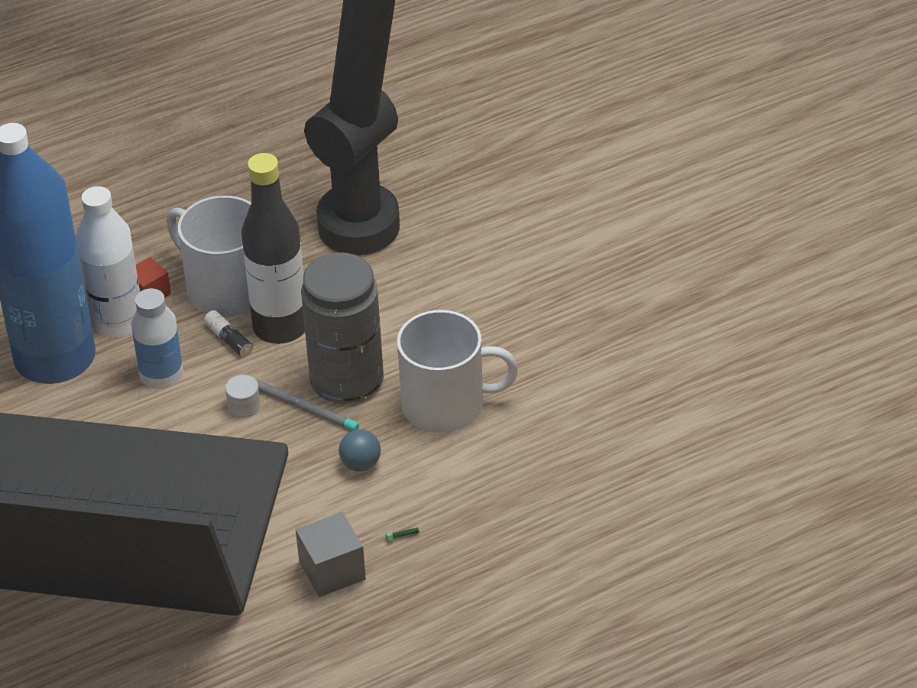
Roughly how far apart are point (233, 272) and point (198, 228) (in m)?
0.086

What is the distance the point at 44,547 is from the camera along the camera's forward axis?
2467 millimetres

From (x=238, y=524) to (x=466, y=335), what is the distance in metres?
0.310

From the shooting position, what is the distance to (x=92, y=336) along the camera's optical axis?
2789 millimetres

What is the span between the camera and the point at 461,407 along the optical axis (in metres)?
2.689

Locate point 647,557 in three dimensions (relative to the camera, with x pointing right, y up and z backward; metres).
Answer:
(0.186, -0.210, -2.584)

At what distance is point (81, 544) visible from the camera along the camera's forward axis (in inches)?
96.32

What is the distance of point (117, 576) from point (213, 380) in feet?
1.088

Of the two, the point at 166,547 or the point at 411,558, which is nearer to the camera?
the point at 166,547

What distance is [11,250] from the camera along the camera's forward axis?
2.638 meters

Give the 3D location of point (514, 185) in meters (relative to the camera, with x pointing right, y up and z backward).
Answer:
(0.064, 0.179, -2.972)

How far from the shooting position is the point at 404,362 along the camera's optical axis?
2.662m

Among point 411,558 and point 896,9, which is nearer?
point 411,558

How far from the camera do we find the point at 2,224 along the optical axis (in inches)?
102.94

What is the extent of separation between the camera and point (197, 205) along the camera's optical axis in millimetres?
2827

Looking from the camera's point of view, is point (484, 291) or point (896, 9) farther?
point (896, 9)

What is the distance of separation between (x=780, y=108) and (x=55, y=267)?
35.21 inches
